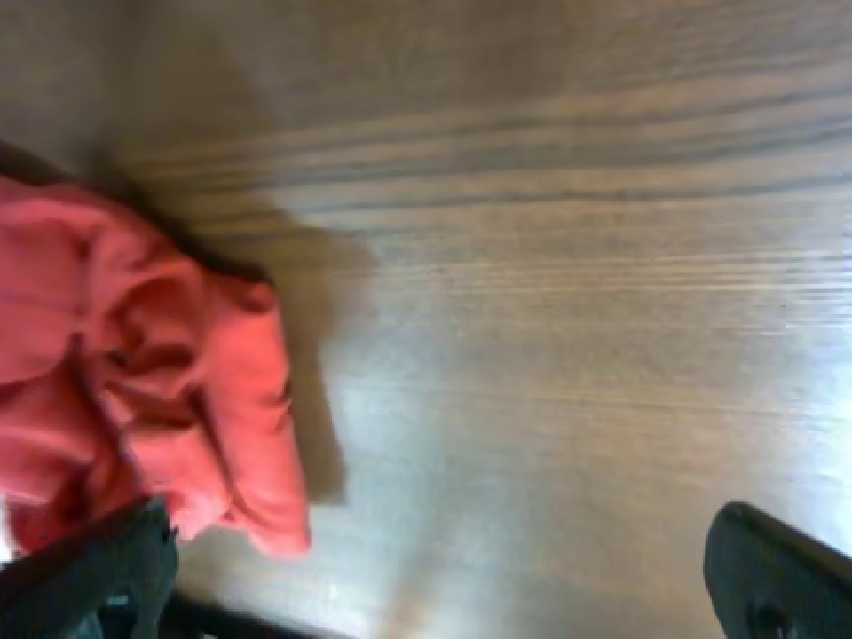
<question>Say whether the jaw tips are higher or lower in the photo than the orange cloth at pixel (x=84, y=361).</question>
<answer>lower</answer>
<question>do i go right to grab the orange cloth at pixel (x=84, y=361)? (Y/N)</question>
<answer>N</answer>
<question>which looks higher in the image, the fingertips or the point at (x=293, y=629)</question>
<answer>the fingertips</answer>
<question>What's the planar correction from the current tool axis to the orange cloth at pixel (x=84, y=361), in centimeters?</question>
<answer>13.2 centimeters to the left, 3.1 centimeters down</answer>
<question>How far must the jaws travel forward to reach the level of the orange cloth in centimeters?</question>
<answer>11.2 centimeters</answer>
